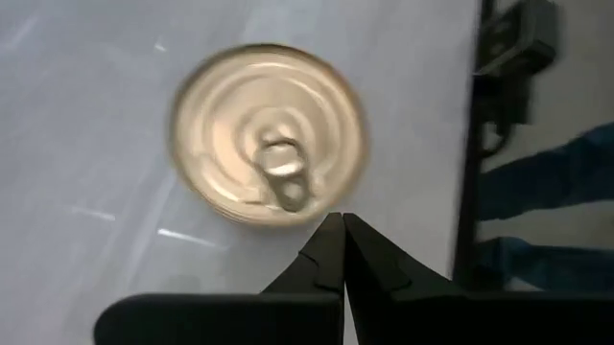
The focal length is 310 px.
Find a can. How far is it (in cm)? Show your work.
Position in the image: (270, 145)
Edges: (197, 70), (340, 196)
Size in pixels = √((340 − 197)² + (196 − 70)²) = 191 px
Physical size ≈ 8.4 cm
Depth = focal length × physical size ÷ size in pixels = 310 × 8.4 ÷ 191 = 13.6 cm
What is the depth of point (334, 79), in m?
0.15
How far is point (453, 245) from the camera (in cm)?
18.6
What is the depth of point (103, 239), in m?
0.15
